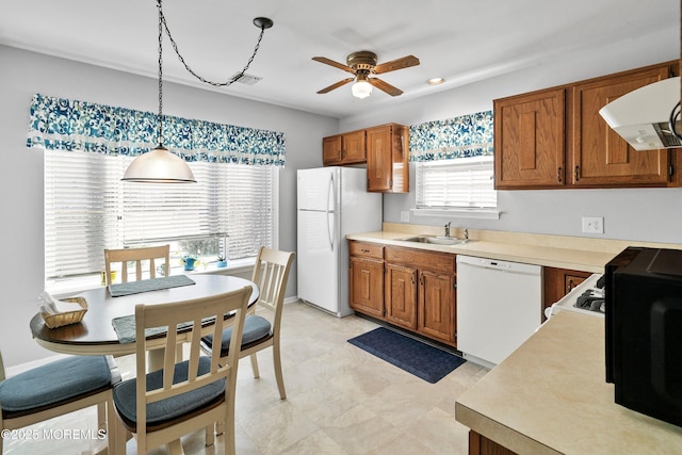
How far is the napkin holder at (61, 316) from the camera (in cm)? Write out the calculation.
Endpoints: (41, 317), (87, 306)
Physical span ≈ 23.0 cm
Span in pixels = √((87 - 41)² + (317 - 306)²) = 47 px
Focal length ≈ 350 px
Depth = focal length · physical span / span in pixels = 350 · 23.0 / 47 = 171.3 cm
